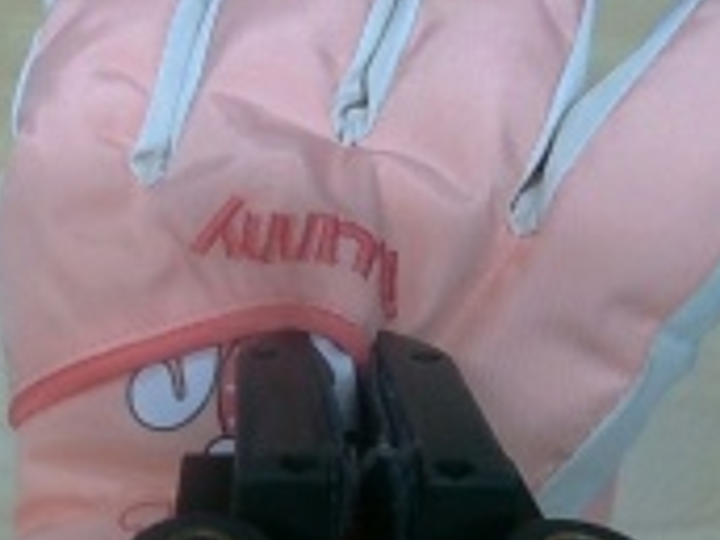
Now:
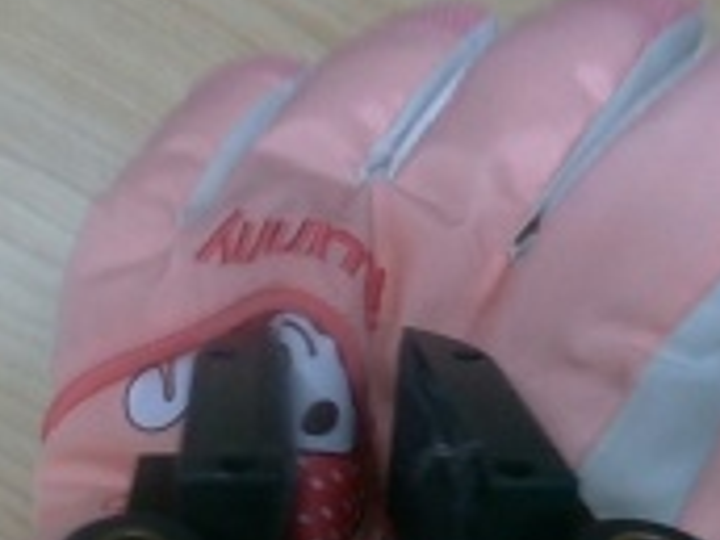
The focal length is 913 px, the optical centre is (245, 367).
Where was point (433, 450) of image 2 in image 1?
on the gripper
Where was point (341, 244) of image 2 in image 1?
moved
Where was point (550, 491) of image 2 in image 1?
on the gripper
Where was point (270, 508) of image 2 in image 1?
on the gripper
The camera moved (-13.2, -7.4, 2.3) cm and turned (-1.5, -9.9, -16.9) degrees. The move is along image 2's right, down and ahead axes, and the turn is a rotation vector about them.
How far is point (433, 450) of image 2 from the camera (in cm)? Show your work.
Match in image 1: it moves with the camera, so can't triangulate
Depth ≈ 8.6 cm
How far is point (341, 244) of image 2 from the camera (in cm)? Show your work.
Match in image 1: it moved, so can't triangulate
Depth ≈ 11.9 cm
